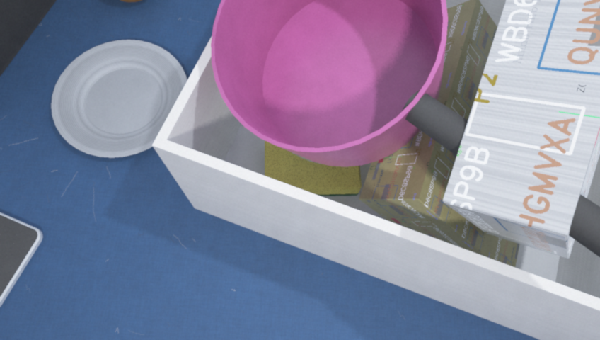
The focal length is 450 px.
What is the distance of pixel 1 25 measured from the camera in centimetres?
51.2

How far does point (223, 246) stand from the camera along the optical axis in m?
0.484

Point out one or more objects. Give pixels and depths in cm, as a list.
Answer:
- plate [117,97]: 54.1 cm

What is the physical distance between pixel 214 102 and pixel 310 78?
0.300ft

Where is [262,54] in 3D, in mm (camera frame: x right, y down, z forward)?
(-35, -106, 416)

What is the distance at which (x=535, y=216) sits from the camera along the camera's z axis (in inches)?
9.45

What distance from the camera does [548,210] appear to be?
0.780ft

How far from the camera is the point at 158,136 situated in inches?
13.49

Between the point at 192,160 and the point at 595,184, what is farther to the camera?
the point at 595,184

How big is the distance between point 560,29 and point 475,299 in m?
0.249

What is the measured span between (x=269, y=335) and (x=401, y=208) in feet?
0.640

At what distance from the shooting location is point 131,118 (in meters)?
0.531

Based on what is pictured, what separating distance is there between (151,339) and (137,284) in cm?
5.8

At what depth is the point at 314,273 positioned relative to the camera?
47.7cm

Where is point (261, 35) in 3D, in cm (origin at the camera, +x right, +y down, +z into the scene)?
(-3.5, -12.1, 40.3)

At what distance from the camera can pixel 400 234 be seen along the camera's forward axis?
1.053 feet

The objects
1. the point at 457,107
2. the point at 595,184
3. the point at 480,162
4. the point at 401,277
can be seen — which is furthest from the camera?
the point at 595,184

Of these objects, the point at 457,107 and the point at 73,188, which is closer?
the point at 457,107
